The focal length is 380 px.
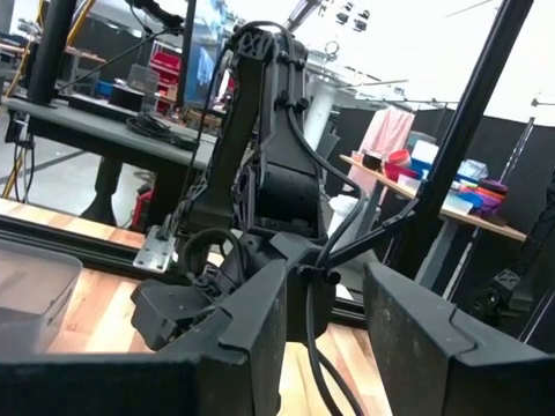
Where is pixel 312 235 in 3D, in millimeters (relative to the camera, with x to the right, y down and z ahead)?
(33, 26, 351)

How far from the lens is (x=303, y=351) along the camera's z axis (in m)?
0.555

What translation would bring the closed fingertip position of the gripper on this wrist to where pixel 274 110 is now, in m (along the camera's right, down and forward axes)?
(-0.017, -0.123, 0.289)

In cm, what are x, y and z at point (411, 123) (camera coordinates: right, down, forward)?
(141.5, -89.8, 391.1)

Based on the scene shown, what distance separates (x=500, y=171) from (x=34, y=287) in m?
3.060

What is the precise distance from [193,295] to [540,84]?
13.057ft

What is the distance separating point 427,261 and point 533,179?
1010 millimetres

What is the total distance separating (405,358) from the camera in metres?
0.074

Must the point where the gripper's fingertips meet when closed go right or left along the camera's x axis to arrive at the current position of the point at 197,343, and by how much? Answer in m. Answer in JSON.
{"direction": "left", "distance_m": 0.028}

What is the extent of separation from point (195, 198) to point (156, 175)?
41.0cm

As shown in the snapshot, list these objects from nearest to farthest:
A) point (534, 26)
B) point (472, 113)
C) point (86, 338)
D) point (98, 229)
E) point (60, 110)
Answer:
point (86, 338), point (472, 113), point (98, 229), point (60, 110), point (534, 26)

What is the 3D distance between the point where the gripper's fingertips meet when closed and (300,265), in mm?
177

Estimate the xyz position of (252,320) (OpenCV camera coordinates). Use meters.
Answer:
(-0.005, 0.021, 0.069)

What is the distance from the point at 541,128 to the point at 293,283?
3.096 meters

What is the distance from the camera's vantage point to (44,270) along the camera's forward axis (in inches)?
18.08

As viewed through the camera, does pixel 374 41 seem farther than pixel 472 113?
Yes

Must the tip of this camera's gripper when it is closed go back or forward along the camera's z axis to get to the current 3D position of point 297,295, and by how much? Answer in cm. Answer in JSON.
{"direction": "forward", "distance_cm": 17.2}

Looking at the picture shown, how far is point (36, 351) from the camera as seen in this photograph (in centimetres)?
35.9

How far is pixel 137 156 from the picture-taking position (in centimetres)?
90.9

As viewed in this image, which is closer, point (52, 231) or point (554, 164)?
point (52, 231)

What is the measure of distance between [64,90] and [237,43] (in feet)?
2.432

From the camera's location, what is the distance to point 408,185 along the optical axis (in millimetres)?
2483

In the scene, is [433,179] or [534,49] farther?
[534,49]

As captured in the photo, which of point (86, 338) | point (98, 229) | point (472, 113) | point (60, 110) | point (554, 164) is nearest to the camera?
point (86, 338)

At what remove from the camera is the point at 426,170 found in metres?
2.468

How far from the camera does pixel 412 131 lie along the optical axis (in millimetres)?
3662

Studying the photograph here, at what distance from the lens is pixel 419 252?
2.134ft
